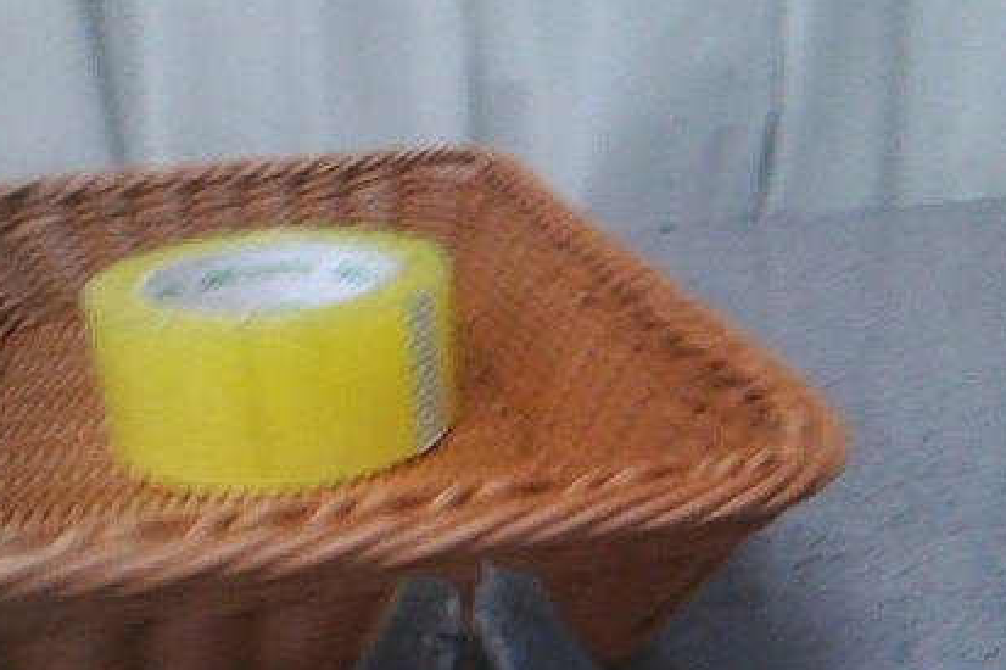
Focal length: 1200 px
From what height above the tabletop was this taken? About 6.4 inches.
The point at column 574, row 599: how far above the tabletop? About 1.4 inches.
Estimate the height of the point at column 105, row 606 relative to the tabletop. About 2.2 inches.
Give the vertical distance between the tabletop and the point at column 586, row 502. About 2.6 inches.
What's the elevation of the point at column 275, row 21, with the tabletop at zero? About 4.4 inches.
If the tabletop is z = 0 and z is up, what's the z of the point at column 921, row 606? About 0.0 inches.
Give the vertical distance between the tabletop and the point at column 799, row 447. About 2.6 inches.
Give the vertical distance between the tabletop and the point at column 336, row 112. About 2.6 inches.
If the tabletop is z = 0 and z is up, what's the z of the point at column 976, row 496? About 0.0 inches.
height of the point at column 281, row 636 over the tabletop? About 1.5 inches.
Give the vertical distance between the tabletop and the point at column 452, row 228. About 1.5 inches.
